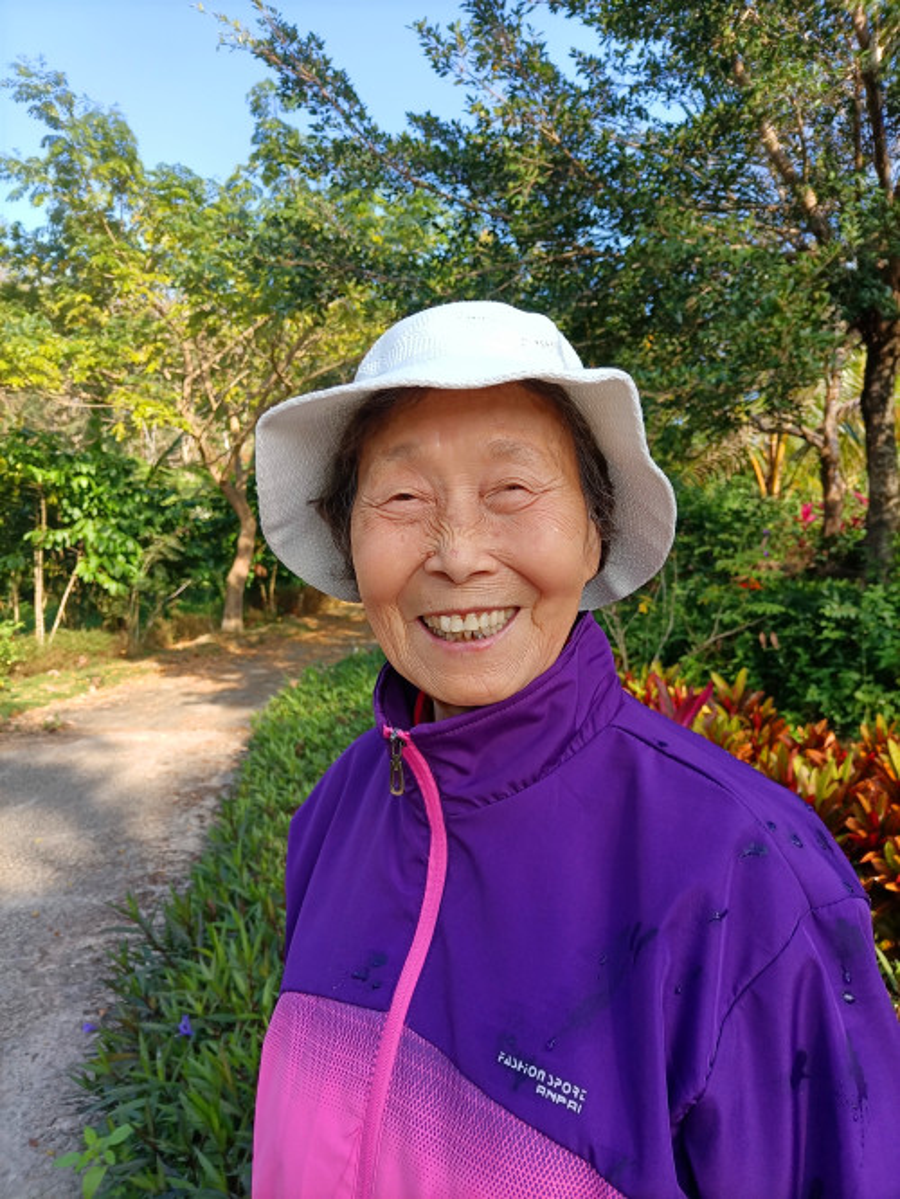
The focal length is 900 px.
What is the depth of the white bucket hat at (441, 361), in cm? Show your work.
Edge pixels: (255, 479), (669, 479)
True size ≈ 28.0 cm
Apparent size = 669 − 255 = 414 px
Distance from the camera = focal length × true size ÷ apparent size = 900 × 28.0 ÷ 414 = 60.9 cm
